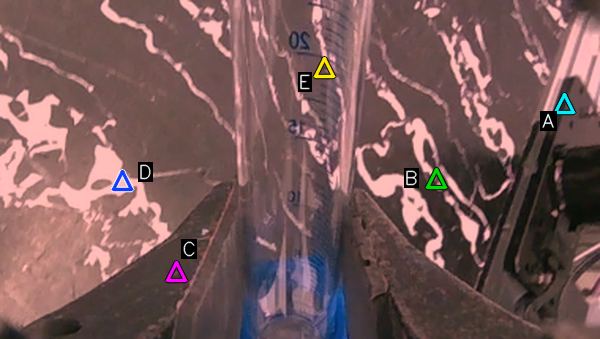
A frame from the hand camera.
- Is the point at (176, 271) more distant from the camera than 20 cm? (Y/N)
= N
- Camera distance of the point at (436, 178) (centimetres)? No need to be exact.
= 43
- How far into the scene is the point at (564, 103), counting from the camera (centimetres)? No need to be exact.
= 55
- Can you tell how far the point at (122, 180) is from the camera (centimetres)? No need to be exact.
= 28
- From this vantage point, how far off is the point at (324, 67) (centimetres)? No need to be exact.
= 9
